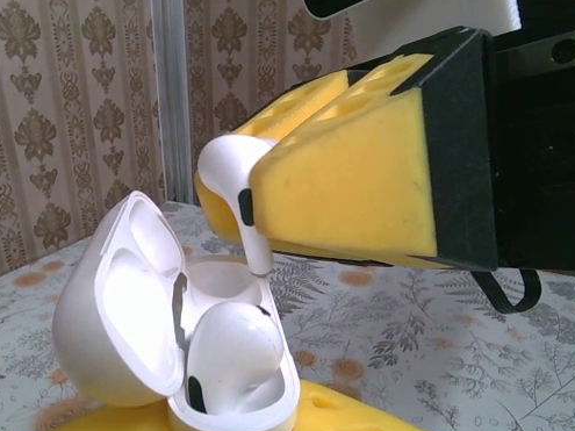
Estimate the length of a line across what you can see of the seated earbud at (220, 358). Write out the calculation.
Physical span ~ 1.5 cm
Edges: (187, 358), (281, 358)
Span in pixels = 281 - 187 = 94 px
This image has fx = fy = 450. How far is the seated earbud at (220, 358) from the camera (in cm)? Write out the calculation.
Distance from the camera = focal length * physical span / span in pixels = 450 * 1.5 / 94 = 7.2 cm
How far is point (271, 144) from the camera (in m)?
0.11
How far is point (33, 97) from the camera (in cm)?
62.2
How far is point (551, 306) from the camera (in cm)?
48.6
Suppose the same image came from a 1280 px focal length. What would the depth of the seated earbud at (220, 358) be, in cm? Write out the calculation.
Distance from the camera = focal length * physical span / span in pixels = 1280 * 1.5 / 94 = 20.4 cm
